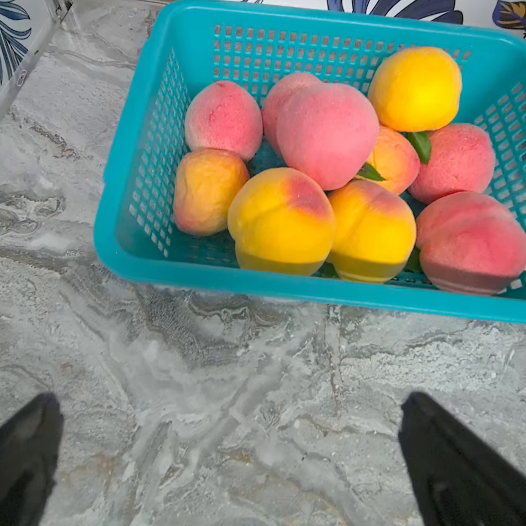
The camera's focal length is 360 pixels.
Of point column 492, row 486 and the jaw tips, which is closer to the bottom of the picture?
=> point column 492, row 486
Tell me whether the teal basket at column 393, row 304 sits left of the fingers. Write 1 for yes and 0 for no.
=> 0
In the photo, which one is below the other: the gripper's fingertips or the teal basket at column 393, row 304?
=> the gripper's fingertips
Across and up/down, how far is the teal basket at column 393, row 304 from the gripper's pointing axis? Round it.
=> 9 centimetres to the right and 5 centimetres down
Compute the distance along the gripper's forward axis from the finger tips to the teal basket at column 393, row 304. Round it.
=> 10 centimetres
